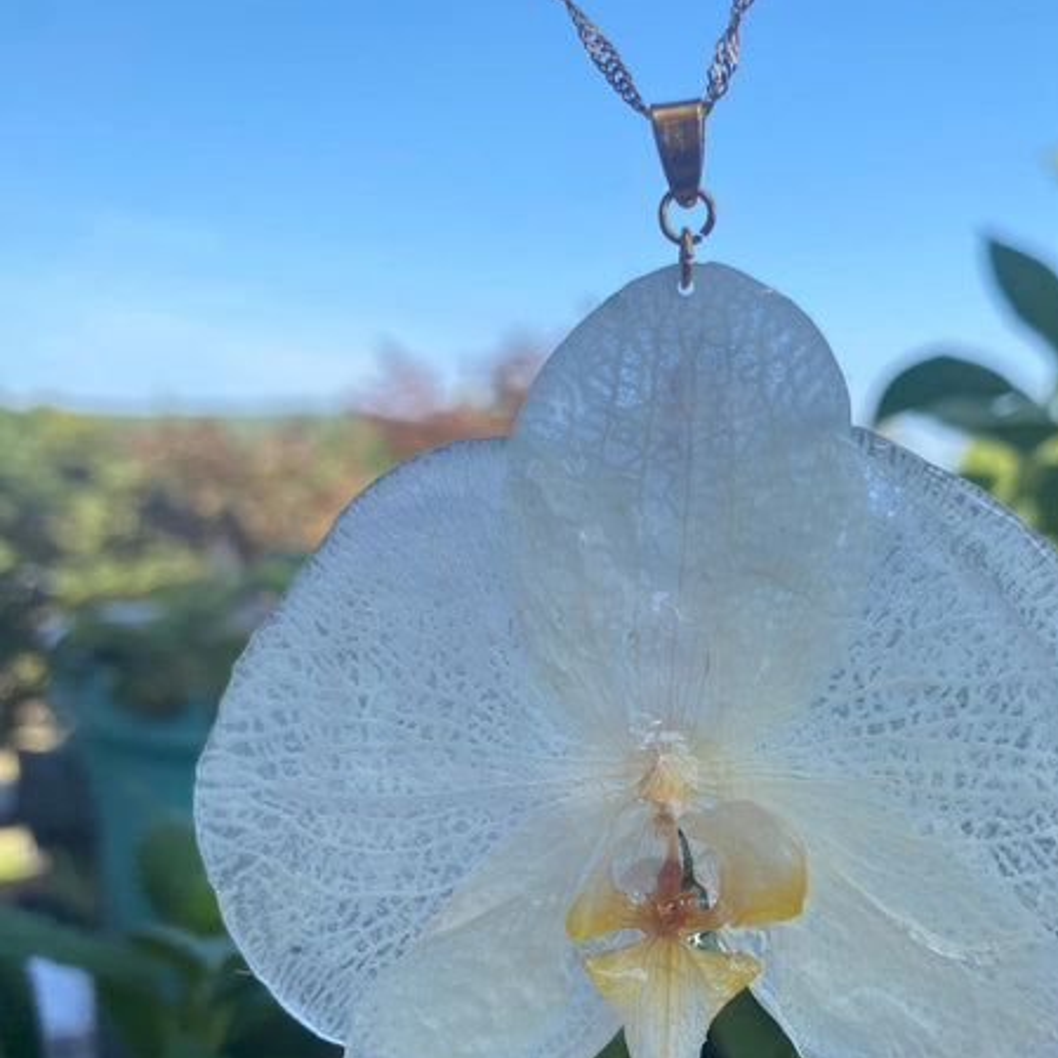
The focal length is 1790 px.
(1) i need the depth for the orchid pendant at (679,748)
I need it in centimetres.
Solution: 14.9 cm
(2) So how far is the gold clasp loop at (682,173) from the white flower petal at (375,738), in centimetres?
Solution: 5.1 cm
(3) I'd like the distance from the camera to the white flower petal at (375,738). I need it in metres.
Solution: 0.147 m
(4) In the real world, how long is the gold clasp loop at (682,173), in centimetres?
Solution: 1.5 cm
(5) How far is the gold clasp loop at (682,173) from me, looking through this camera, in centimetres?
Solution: 14.1 cm
